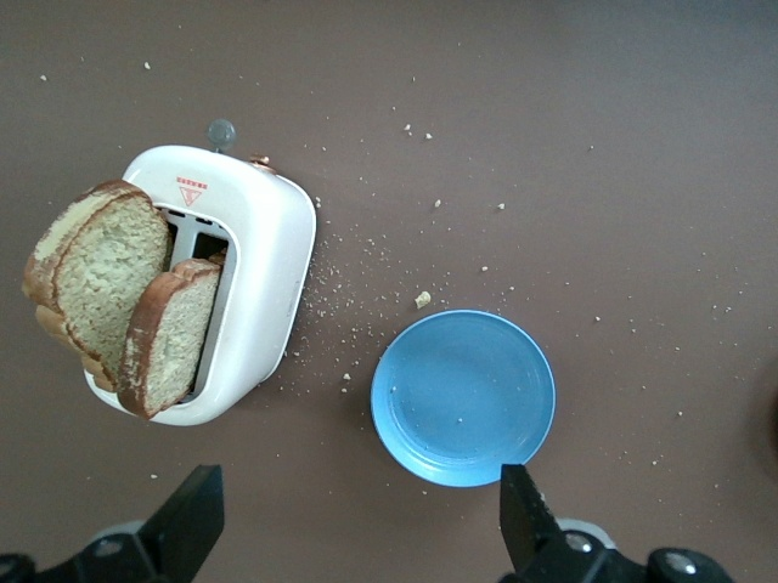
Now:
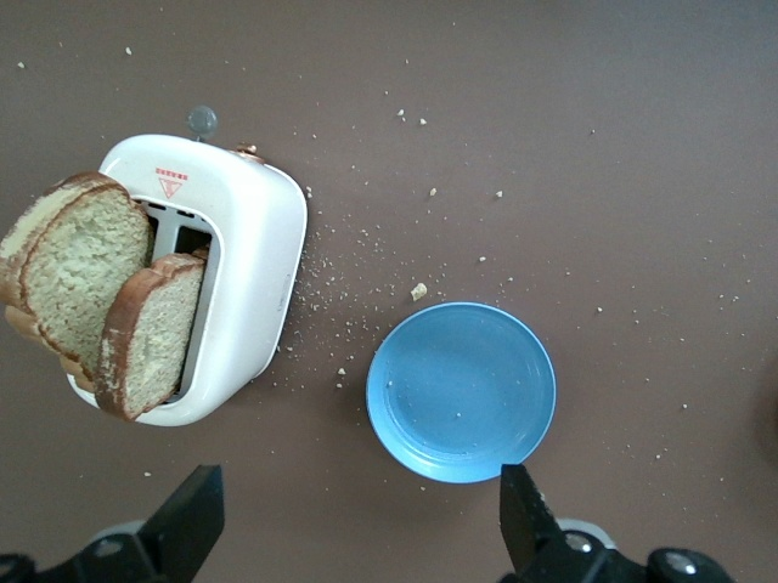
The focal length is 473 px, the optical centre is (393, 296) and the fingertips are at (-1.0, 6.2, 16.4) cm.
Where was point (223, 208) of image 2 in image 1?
[240, 216]
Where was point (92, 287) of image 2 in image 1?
[115, 289]
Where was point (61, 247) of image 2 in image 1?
[89, 250]
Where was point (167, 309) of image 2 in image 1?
[186, 311]
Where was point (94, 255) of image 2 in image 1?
[118, 259]
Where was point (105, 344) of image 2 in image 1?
[129, 343]
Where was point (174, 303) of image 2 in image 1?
[192, 305]
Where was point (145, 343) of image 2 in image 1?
[165, 343]
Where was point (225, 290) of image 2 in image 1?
[240, 295]
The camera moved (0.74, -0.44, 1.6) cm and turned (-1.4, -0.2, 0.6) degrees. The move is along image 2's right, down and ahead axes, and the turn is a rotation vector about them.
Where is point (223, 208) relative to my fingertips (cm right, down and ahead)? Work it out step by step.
In image 1: (240, 216)
Lens distortion: small, but the shift is too small to rely on once the turn is undone
Depth by eye ≈ 33.5 cm
Right of the camera ≈ -12.2 cm
Down from the camera ≈ -6.3 cm
From the fingertips = (right, down, depth) − fingertips = (-12.2, -6.3, 33.5) − (-1.0, 6.2, 16.4) = (-11.2, -12.5, 17.1) cm
If I closed now, would that point be between the fingertips? no
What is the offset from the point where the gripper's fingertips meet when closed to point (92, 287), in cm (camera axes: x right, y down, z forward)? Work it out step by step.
In image 1: (115, 289)
Lens distortion: small
With the camera's turn undone = (115, 289) rotated by (1.4, 0.2, -0.6) degrees = (117, 280)
Disparity in x = 117 − 92 = 25 px
Pixels from centre = 117 − 393 = -276 px
Depth = (focal length × move right − pixels from centre × move ahead) / disparity = (473 × 0.74 − (-276) × 1.6) / 25 = (350.02 − (-441.6)) / 25 = 791.62 / 25 = 31.7 cm
Right of the camera ≈ -20.4 cm
Down from the camera ≈ -0.7 cm
From the fingertips = (right, down, depth) − fingertips = (-20.4, -0.7, 31.7) − (-1.0, 6.2, 16.4) = (-19.4, -6.9, 15.3) cm
If I closed now, would that point be between the fingertips? no
